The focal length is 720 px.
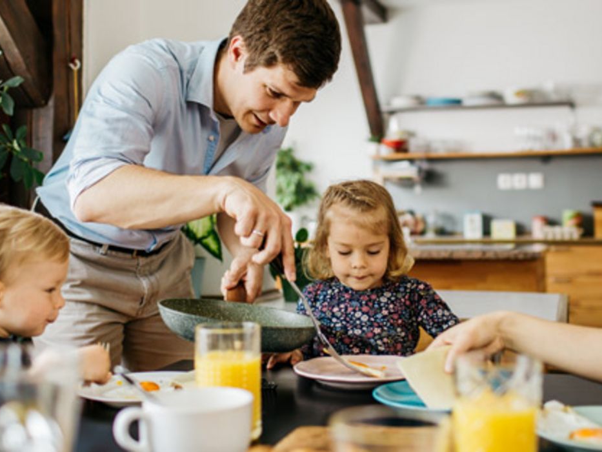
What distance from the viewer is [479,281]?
422 cm

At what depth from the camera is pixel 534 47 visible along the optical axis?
6.28 meters

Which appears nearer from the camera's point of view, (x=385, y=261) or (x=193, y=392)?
(x=193, y=392)

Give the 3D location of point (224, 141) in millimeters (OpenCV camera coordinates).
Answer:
(-208, -231, 1969)

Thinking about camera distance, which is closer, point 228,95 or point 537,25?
point 228,95

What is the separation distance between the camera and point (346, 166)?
23.0 feet

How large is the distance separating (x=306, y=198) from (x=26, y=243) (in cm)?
570

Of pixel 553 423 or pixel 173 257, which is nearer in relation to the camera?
pixel 553 423

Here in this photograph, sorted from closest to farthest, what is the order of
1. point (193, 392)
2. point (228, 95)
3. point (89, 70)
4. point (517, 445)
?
point (517, 445) < point (193, 392) < point (228, 95) < point (89, 70)

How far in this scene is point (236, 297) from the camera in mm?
1595

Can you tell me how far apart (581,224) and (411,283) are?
4.55 m

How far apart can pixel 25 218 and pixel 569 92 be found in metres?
5.72

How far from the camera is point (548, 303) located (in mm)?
2585

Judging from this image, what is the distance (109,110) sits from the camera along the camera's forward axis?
1628mm

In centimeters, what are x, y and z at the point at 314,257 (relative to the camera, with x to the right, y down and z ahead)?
(4, 9, 204)

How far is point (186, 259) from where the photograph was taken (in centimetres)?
209

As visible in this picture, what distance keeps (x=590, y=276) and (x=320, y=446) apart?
502 centimetres

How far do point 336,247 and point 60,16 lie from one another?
155cm

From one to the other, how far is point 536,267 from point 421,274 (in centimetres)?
69

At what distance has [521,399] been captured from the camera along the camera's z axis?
71 centimetres

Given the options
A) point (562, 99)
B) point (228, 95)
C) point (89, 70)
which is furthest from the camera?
point (562, 99)

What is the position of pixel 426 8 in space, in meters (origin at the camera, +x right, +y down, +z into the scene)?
(1.18, -2.05, 6.69)

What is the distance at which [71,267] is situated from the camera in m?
1.84
